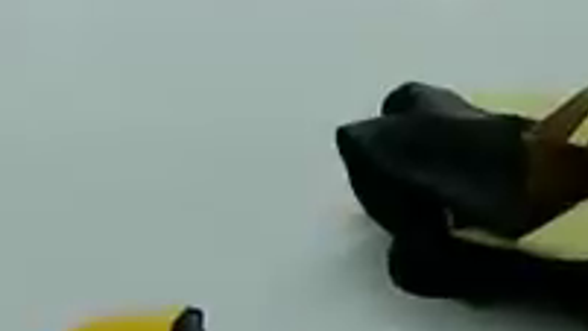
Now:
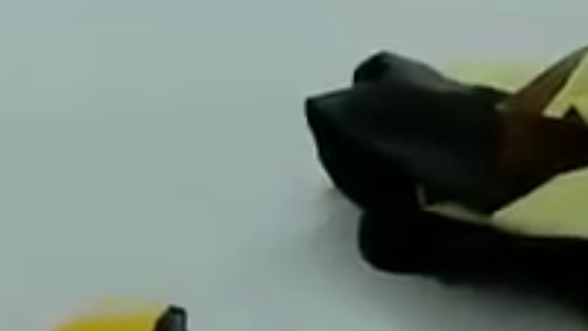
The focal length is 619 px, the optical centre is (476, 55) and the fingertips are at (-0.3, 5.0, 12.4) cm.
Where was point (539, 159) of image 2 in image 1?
[564, 186]
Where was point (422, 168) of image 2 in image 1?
[451, 195]
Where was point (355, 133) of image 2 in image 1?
[386, 161]
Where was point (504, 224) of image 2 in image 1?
[530, 248]
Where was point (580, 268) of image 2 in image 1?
out of view
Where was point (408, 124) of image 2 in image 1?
[436, 152]
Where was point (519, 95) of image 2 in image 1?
[544, 123]
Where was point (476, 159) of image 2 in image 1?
[503, 186]
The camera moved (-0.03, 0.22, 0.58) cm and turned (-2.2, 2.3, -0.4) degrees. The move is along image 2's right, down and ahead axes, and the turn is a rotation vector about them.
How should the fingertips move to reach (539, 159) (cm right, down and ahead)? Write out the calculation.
In image 1: (564, 186)
Lens distortion: small
Without the rotation = (564, 186) rotated by (2.2, -2.3, 0.4) degrees = (537, 161)
Shift in x = 537 - 539 = -2 px, too small to triangulate
Depth: about 20.9 cm
Right of the camera = (x - centre x) * depth / focal length = (539 - 476) * 20.9 / 619 = 2.1 cm
Down from the camera = (y - centre y) * depth / focal length = (159 - 55) * 20.9 / 619 = 3.5 cm
Offset = (right, down, depth) - fingertips = (2.1, 3.5, 20.9) - (-0.3, 5.0, 12.4) = (2.4, -1.5, 8.5) cm
If I closed now, would that point be between the fingertips? no
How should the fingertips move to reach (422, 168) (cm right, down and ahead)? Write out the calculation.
In image 1: (451, 195)
Lens distortion: small
Without the rotation = (451, 195) rotated by (2.2, -2.3, 0.4) degrees = (425, 170)
Shift in x = 425 - 422 = 3 px, too small to triangulate
Depth: about 20.6 cm
Right of the camera = (x - centre x) * depth / focal length = (422 - 476) * 20.6 / 619 = -1.8 cm
Down from the camera = (y - centre y) * depth / focal length = (168 - 55) * 20.6 / 619 = 3.8 cm
Offset = (right, down, depth) - fingertips = (-1.8, 3.8, 20.6) - (-0.3, 5.0, 12.4) = (-1.5, -1.2, 8.2) cm
If I closed now, would that point be between the fingertips? no
